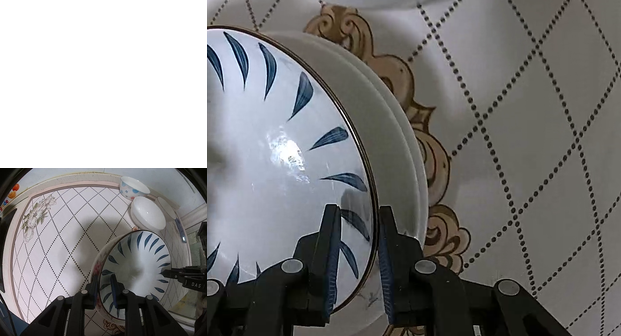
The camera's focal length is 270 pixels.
Give me the depth of the floral-rimmed plate near (403, 153). I need it in inches. Format: JSON
Answer: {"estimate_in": 5.3}
Is it more than 3 inches from the camera to the spot at (208, 242)? Format: JSON
Answer: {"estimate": true}
Need depth of the spot at (511, 152) from the camera. I need it in inches. Format: JSON
Answer: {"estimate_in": 6.3}
Is it the case that the spot at (256, 157) is closer to the camera than the spot at (457, 324)? Format: JSON
Answer: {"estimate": false}
